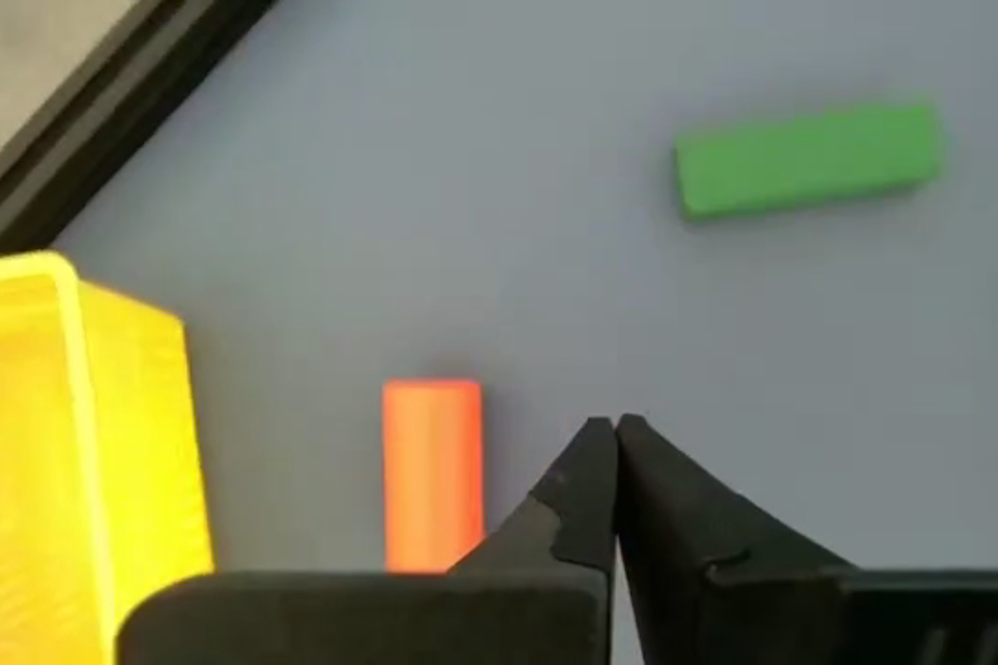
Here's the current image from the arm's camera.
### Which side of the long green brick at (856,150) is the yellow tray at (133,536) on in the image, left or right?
left

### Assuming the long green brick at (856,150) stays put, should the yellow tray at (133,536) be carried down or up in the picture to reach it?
up

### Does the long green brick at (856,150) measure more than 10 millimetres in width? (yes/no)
yes

